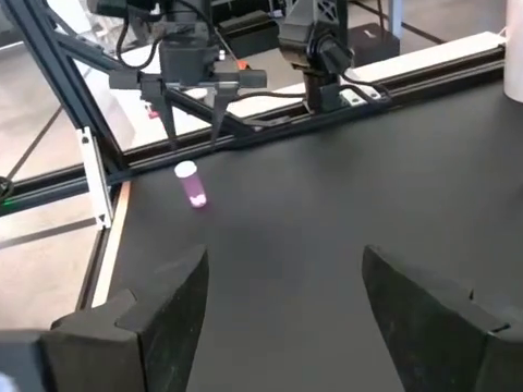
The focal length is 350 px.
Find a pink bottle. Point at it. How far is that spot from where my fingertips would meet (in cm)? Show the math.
Where the fingertips would meet: pixel (285, 257), depth ~ 10.9 cm
Pink bottle: pixel (191, 182), depth ~ 46.0 cm
Ahead = object depth - fingertip depth = 46.0 - 10.9 = 35.1 cm
Right of the fingertips ~ -8.9 cm
Down from the fingertips ~ -3.9 cm
Distance = sqrt(ahead**2 + right**2 + down**2) = sqrt(35.1**2 + (-8.9)**2 + (-3.9)**2) = 36.4 cm
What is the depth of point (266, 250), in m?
0.394
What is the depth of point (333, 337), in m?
0.303
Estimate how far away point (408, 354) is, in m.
0.080
